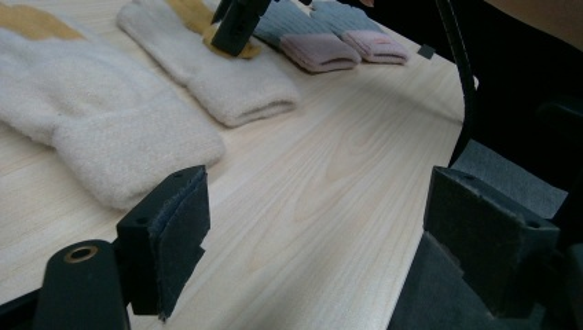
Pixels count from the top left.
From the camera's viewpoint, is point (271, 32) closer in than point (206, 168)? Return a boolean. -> false
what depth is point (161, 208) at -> The range from the camera to point (161, 208) is 7.0cm.
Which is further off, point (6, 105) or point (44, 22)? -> Of point (6, 105) and point (44, 22), the one with the larger depth is point (44, 22).
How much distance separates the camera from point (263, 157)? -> Point (263, 157) sits 19.9cm from the camera.
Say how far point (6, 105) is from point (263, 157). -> In the real scene, point (6, 105) and point (263, 157) are separated by 13.8cm, point to point.
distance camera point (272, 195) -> The photo places point (272, 195) at a depth of 17.9cm.
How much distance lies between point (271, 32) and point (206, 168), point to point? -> As the crow flies, point (271, 32) to point (206, 168) is 19.0cm.
